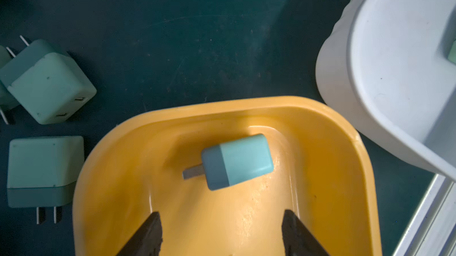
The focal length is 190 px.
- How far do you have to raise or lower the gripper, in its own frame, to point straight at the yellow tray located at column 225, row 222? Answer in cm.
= 7 down
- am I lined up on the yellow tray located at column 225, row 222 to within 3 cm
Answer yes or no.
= No.
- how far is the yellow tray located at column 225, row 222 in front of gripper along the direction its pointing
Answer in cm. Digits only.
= 4
